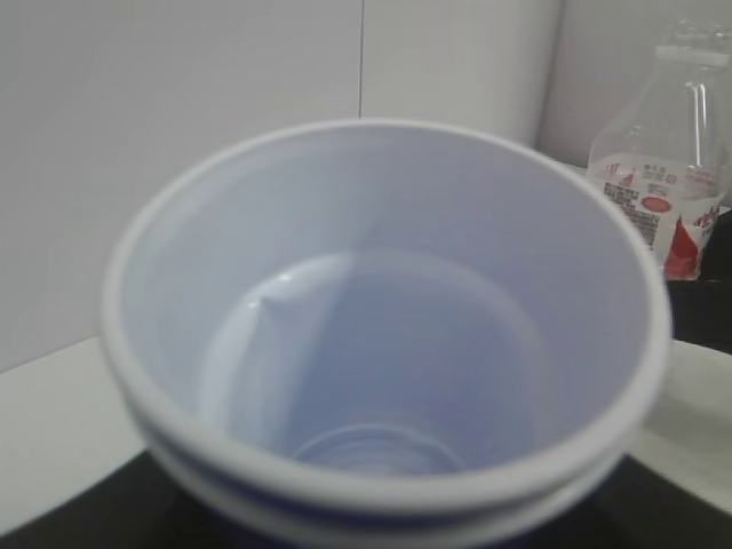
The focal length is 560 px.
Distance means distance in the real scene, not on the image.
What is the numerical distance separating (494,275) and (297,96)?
369 millimetres

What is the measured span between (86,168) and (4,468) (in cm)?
17.2

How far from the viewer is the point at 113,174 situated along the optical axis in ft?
1.186

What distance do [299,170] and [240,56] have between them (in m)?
0.325

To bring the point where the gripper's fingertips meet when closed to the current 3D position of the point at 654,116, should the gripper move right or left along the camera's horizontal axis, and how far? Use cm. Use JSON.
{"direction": "right", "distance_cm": 10.9}

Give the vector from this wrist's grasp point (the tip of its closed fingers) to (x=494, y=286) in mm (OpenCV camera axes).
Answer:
(24, -26, -6)

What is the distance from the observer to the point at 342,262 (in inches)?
4.73

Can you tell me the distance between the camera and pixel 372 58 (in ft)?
1.624

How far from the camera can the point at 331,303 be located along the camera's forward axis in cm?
12.3

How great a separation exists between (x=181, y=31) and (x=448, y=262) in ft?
1.025

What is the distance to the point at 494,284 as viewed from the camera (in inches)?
4.51

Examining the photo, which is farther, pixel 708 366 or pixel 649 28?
pixel 649 28

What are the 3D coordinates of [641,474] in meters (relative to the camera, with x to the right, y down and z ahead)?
(0.037, 0.030, 0.077)

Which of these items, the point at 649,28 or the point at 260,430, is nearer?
the point at 260,430

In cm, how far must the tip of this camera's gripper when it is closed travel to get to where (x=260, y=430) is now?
2.6

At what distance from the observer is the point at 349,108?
1.629 feet

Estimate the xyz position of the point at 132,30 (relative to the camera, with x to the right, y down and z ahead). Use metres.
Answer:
(-0.139, -0.134, 0.338)

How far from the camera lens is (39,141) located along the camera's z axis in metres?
0.323

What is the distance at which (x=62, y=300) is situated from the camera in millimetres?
366

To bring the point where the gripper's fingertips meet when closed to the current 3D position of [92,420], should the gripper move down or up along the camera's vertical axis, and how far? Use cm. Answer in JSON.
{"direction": "down", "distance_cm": 6.0}

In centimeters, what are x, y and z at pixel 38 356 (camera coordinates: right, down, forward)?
(-21.1, 6.4, 36.5)

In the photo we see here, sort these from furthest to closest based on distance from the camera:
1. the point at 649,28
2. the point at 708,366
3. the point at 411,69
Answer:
1. the point at 649,28
2. the point at 411,69
3. the point at 708,366

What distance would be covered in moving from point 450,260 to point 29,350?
1.114ft

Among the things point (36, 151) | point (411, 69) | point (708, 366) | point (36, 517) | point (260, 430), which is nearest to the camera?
point (260, 430)

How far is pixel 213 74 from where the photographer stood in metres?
0.388

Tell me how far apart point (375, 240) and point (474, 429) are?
1.87 inches
